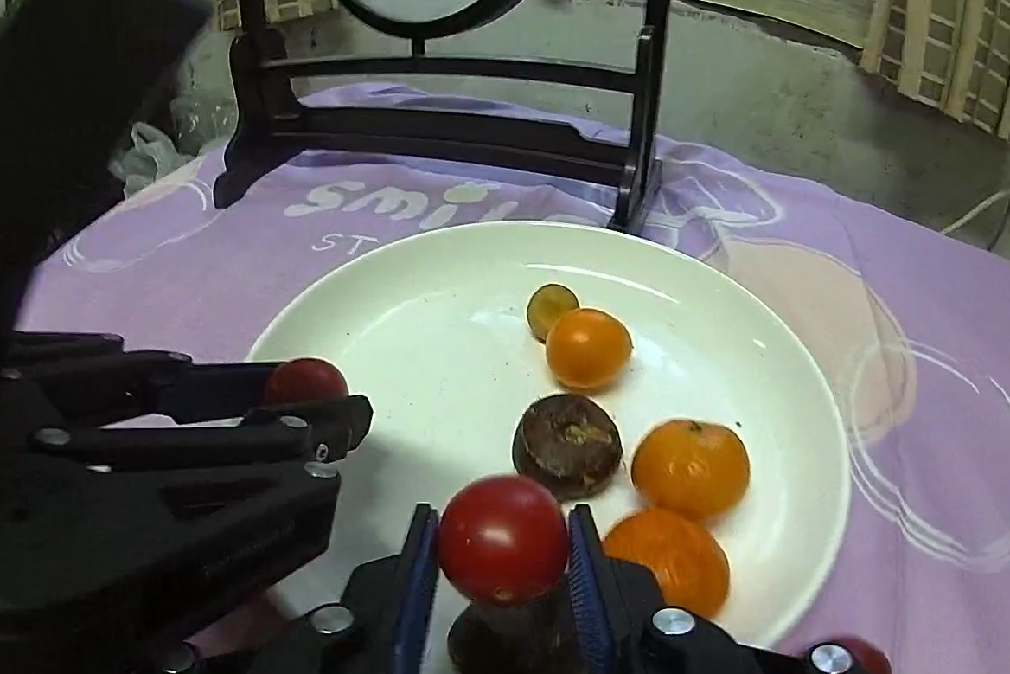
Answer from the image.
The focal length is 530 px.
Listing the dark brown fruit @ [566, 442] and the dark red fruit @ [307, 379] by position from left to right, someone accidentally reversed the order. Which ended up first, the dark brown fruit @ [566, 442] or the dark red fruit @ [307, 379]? The dark brown fruit
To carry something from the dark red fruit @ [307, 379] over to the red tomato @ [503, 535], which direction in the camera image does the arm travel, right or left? Right
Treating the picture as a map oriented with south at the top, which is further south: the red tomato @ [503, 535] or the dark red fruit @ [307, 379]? The dark red fruit
